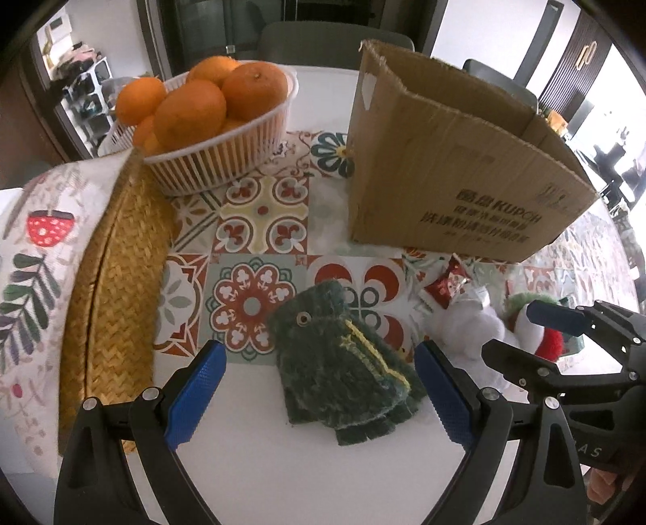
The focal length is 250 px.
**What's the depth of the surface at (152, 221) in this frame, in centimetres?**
18.3 cm.

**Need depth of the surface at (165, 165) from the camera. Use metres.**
I'd say 0.184 m.

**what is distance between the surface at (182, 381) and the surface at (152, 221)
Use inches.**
Around 6.7 in.

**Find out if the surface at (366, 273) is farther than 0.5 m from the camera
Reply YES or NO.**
NO

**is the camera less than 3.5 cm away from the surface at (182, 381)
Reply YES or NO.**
NO

